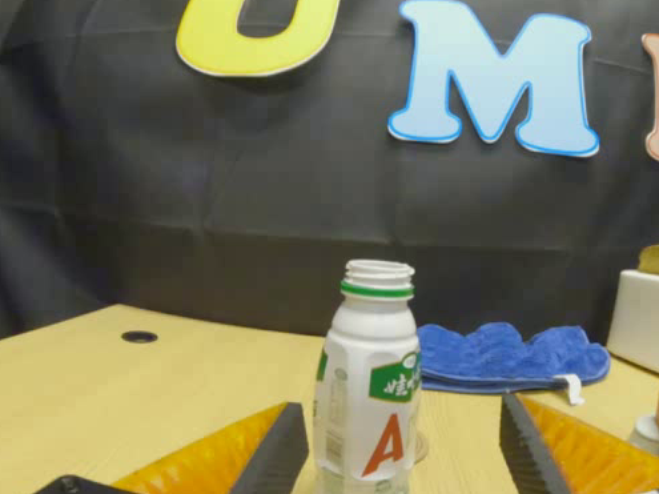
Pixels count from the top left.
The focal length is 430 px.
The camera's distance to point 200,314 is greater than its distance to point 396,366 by 536 millimeters.
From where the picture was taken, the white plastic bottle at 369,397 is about 213 millimeters away.
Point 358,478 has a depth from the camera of 223 millimeters.
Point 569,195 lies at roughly 642 millimeters from the camera.
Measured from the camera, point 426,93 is 654 millimeters away.
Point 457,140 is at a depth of 656 millimeters.
